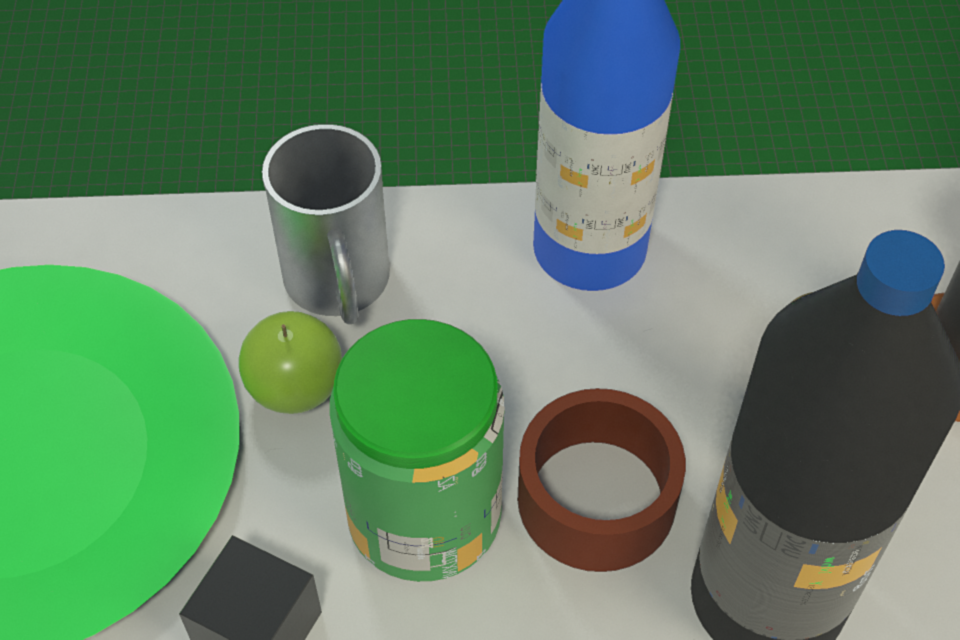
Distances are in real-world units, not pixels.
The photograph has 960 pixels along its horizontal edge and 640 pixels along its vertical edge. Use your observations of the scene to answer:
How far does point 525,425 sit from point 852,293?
33.2cm

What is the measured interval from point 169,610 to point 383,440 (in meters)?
0.194

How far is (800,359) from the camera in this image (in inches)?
23.00

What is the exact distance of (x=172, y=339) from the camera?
34.65 inches

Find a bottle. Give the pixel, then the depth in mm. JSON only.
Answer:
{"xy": [828, 448], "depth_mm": 585}

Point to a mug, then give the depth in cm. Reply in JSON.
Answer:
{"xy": [330, 235], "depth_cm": 83.2}

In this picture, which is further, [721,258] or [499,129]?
[499,129]

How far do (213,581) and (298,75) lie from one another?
1232 mm

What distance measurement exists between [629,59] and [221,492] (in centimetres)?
33.6

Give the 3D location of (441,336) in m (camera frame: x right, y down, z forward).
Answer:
(-0.020, 0.008, 0.725)

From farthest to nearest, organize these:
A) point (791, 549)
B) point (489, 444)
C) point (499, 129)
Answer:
point (499, 129) > point (489, 444) > point (791, 549)

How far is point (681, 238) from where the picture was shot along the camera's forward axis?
3.096 feet

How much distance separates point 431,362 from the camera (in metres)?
0.716

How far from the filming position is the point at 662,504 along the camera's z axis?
77.7 centimetres

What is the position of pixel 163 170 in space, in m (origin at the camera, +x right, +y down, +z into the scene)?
(-0.401, -0.189, 1.789)

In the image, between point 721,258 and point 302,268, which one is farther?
point 721,258

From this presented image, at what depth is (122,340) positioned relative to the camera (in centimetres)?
88.5

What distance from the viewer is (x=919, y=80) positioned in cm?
187.9

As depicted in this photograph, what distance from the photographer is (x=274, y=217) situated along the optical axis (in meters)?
0.849
